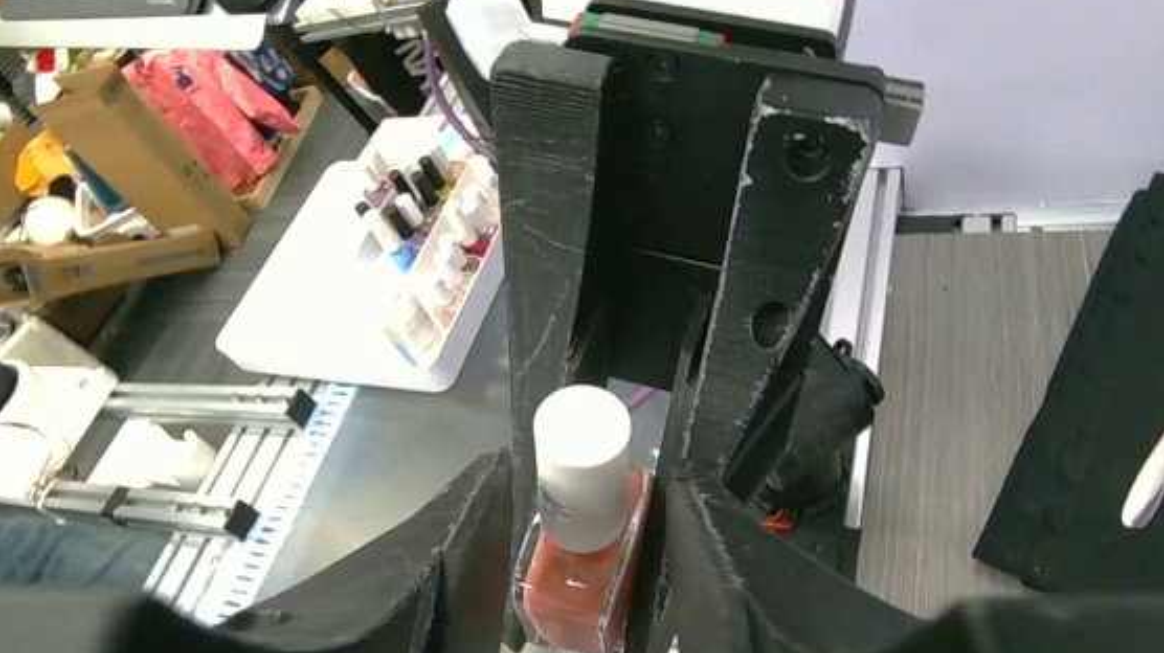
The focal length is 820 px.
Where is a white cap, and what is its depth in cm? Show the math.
Location: (583, 421)
Endpoints: (539, 468), (627, 468)
Span in pixels = 627 - 539 = 88 px
Real span: about 1.4 cm
Distance from the camera = focal length * real span / span in pixels = 820 * 1.4 / 88 = 13.0 cm
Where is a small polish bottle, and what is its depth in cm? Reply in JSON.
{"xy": [583, 543], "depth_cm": 14.4}
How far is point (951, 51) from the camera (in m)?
0.607
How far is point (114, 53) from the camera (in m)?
2.276
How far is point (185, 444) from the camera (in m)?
0.788
